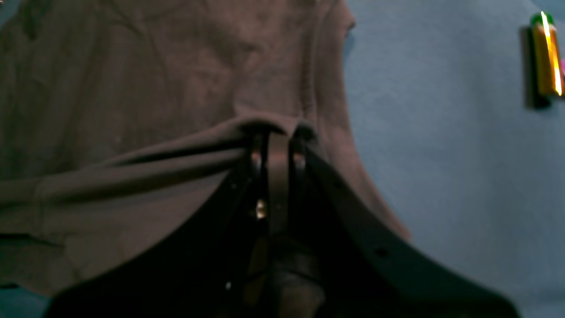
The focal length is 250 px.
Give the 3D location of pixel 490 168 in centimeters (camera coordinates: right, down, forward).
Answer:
(11.8, 0.6, 13.8)

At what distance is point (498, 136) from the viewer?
0.456ft

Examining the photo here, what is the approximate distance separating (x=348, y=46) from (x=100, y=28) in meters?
0.184

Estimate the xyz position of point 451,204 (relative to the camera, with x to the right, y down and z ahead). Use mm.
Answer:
(97, 26, 139)

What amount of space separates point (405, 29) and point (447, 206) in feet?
0.378

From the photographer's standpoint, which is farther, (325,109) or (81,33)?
(81,33)

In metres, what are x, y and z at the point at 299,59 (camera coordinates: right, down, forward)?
(0.010, -0.058, 0.145)

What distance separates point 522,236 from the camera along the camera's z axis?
0.129 meters

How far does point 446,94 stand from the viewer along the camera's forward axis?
14.9cm

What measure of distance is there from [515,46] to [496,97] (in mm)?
34

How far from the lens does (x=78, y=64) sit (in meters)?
0.182

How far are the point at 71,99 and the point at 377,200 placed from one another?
0.218m

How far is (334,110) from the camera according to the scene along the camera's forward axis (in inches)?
5.43

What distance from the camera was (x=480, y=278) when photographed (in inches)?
5.14

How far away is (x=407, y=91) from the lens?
0.507ft

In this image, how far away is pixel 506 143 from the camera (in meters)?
0.138

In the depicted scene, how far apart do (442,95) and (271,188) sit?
0.127 meters

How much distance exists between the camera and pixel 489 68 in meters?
0.145

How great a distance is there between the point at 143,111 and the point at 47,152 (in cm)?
7.5

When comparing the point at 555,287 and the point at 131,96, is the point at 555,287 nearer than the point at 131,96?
Yes
